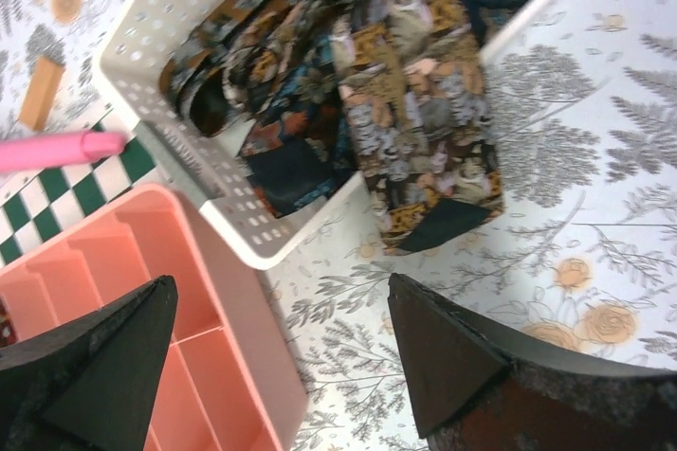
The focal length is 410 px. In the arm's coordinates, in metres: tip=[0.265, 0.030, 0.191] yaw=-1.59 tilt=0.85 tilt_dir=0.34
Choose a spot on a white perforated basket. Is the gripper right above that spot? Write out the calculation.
White perforated basket: at (252, 227)
Where the gripper would land: (374, 233)
Offset right in the image ≈ -0.073 m
Offset up in the image ≈ 0.008 m
Image right, in the arm's axes = (cos(yaw), sin(yaw)) = (cos(-1.59), sin(-1.59)) = (-0.019, -1.000)
Image up, in the arm's axes = (-sin(yaw), cos(yaw)) = (1.000, -0.019)
Move = offset right * image right + offset up * image up = -0.073 * (-0.019, -1.000) + 0.008 * (1.000, -0.019) = (0.009, 0.073) m
Goal = tip + move = (0.265, 0.030) + (0.009, 0.073) = (0.274, 0.103) m
Length of the move = sqrt(0.009^2 + 0.073^2) = 0.074 m
Lined up (within 0.02 m)? 0.074 >= 0.02, so no
